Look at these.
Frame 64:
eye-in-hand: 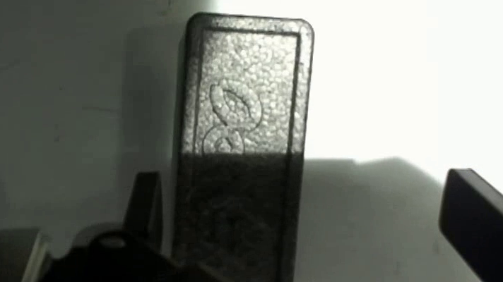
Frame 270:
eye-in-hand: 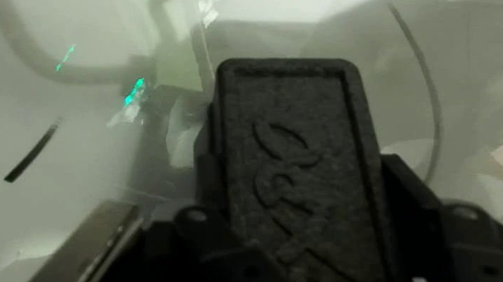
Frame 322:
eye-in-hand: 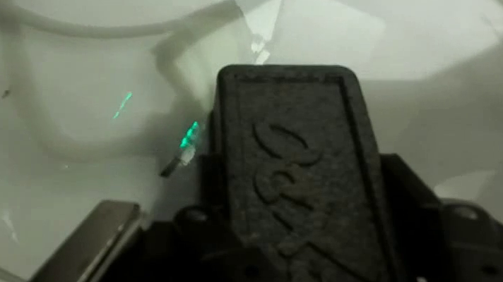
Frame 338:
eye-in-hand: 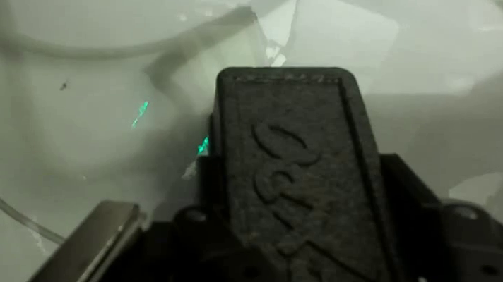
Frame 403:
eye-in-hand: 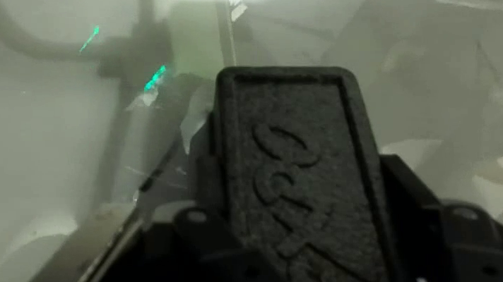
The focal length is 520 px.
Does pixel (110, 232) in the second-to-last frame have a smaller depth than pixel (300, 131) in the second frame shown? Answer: yes
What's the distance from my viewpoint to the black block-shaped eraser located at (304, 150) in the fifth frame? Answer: about 161 millimeters
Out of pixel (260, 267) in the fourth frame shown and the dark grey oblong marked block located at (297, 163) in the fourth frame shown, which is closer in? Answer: pixel (260, 267) in the fourth frame shown
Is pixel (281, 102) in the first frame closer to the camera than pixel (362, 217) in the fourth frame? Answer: no
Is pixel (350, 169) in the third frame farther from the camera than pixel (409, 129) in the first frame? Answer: no
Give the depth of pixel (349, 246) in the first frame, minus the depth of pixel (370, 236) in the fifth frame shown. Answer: 90 millimeters
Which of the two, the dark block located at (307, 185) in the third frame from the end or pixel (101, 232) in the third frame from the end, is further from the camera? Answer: the dark block located at (307, 185) in the third frame from the end
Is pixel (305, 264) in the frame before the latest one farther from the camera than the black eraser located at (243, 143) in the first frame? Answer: no
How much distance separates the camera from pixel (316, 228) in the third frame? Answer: about 141 millimeters
